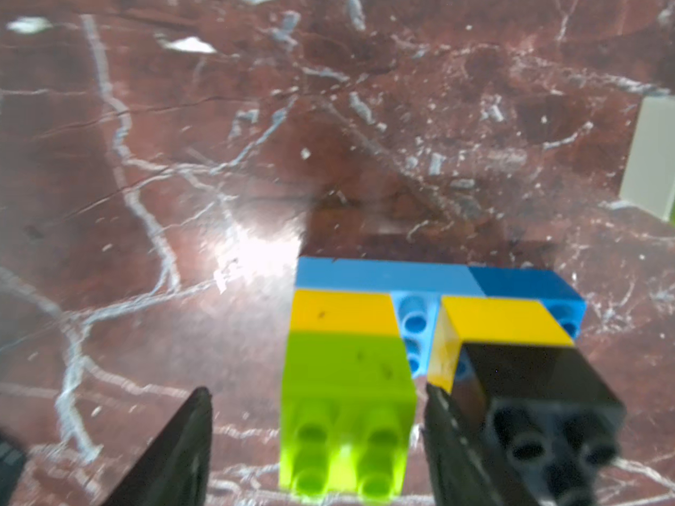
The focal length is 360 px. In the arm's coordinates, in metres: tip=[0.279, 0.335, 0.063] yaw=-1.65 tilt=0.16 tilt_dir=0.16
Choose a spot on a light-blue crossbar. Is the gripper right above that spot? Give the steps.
Light-blue crossbar: pixel (389, 276)
Where the gripper would land: (319, 404)
Offset right in the image ≈ 0.023 m
Offset up in the image ≈ 0.015 m
Image right, in the arm's axes = (cos(yaw), sin(yaw)) = (cos(-1.65), sin(-1.65)) = (-0.079, -0.997)
Image up, in the arm's axes = (-sin(yaw), cos(yaw)) = (0.997, -0.079)
Move = offset right · image right + offset up · image up = 0.023 · (-0.079, -0.997) + 0.015 · (0.997, -0.079) = (0.013, -0.024) m
Target = tip + move = (0.279, 0.335) + (0.013, -0.024) = (0.292, 0.311) m
Distance to move = √(0.013² + (-0.024)²) = 0.027 m
Lined up (within 0.02 m)? 0.027 ≥ 0.02, so no
